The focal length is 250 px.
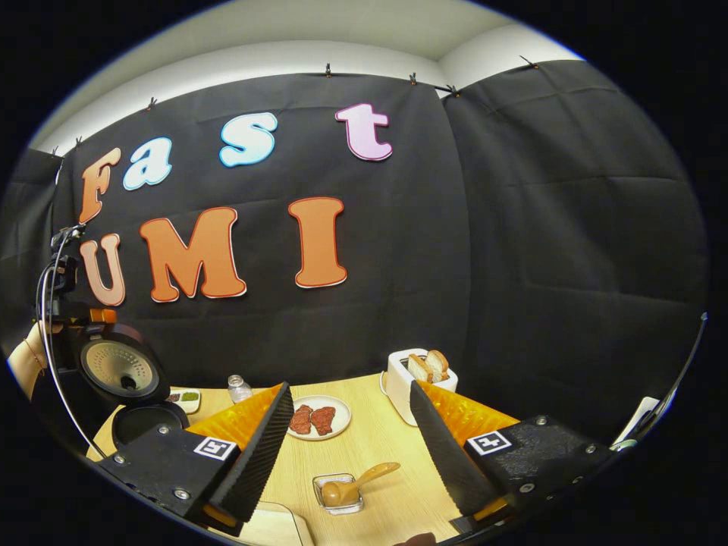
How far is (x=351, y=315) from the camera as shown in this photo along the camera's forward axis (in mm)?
801

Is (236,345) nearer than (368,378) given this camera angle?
Yes

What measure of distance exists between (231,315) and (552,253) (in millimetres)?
1018

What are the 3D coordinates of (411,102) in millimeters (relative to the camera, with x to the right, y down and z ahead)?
(207, -776, 728)

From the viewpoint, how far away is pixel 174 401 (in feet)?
1.71

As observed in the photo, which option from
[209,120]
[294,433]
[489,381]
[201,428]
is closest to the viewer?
[201,428]

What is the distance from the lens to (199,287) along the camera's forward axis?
0.64m

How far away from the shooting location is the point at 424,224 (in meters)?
0.81

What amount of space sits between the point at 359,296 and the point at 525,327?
57.3 cm

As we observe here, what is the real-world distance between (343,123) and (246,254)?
23.45 inches

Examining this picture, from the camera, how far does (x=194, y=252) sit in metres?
0.61

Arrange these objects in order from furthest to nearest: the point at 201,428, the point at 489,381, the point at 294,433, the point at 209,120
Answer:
the point at 489,381, the point at 209,120, the point at 294,433, the point at 201,428

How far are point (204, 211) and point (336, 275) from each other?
48.5 centimetres

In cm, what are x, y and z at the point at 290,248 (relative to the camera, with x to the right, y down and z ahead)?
(-22.2, -8.6, 71.0)

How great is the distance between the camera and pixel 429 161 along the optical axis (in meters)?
0.79

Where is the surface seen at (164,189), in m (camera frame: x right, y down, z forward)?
(-0.644, -0.318, 0.542)

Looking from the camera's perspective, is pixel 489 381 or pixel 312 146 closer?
pixel 312 146

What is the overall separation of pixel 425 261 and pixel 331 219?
36.3 centimetres

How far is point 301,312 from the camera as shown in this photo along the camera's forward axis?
0.75 metres

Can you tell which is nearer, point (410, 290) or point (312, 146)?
point (312, 146)

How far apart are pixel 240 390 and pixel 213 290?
36.2 centimetres

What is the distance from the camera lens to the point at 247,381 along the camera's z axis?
72.9 centimetres

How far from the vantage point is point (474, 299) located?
83.9 cm
